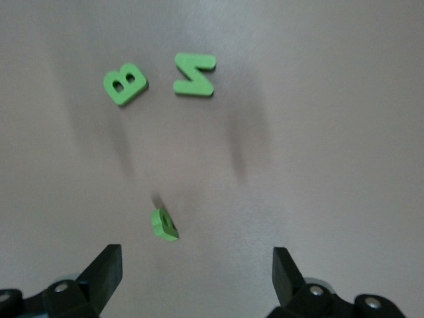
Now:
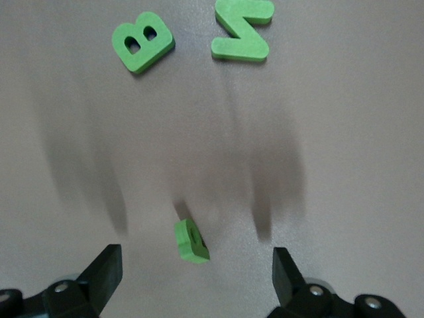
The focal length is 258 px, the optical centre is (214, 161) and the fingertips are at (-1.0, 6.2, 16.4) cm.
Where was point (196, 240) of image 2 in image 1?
[168, 224]
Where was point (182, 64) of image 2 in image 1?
[154, 98]
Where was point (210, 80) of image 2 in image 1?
[174, 109]
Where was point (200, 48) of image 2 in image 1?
[166, 86]
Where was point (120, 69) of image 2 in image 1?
[109, 103]
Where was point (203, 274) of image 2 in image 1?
[175, 250]
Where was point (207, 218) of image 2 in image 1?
[176, 208]
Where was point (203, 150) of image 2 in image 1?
[172, 158]
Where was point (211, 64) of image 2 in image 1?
[174, 98]
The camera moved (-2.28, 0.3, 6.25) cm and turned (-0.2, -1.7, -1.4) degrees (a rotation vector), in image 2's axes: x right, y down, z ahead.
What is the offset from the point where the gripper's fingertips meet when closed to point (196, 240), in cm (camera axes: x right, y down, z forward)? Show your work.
Match in image 1: (168, 224)
Lens distortion: small
Without the rotation = (168, 224) rotated by (0.2, 1.7, 1.4) degrees = (174, 222)
Shift in x = 174 − 196 = -22 px
Pixels from centre = 174 − 214 = -40 px
Depth = (focal length × move right − pixels from centre × move ahead) / shift = (258 × (-2.28) − (-40) × 6.25) / (-22) = (-588.24 − (-250)) / (-22) = -338.24 / (-22) = 15.4 cm
Right of the camera = (x − centre x) × depth / focal length = (196 − 214) × 15.4 / 258 = -1.1 cm
Down from the camera = (y − centre y) × depth / focal length = (240 − 161) × 15.4 / 258 = 4.7 cm
From the fingertips = (right, down, depth) − fingertips = (-1.1, 4.7, 15.4) − (-1.0, 6.2, 16.4) = (-0.1, -1.5, -1.0) cm
Would closing now pinch that exact spot? maybe
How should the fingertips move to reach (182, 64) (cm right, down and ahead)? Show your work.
Match in image 1: (154, 98)
Lens distortion: small
Without the rotation = (154, 98) rotated by (0.2, 1.7, 1.4) degrees = (164, 96)
Shift in y = 96 − 64 = 32 px
Pixels from centre = 96 − 161 = -65 px
Depth = (focal length × move down − pixels from centre × move ahead) / shift = (258 × 0.3 − (-65) × 6.25) / 32 = (77.4 − (-406.25)) / 32 = 483.65 / 32 = 15.1 cm
Right of the camera = (x − centre x) × depth / focal length = (182 − 214) × 15.1 / 258 = -1.9 cm
Down from the camera = (y − centre y) × depth / focal length = (64 − 161) × 15.1 / 258 = -5.7 cm
From the fingertips = (right, down, depth) − fingertips = (-1.9, -5.7, 15.1) − (-1.0, 6.2, 16.4) = (-0.9, -11.9, -1.3) cm
Would closing now pinch that exact spot? no
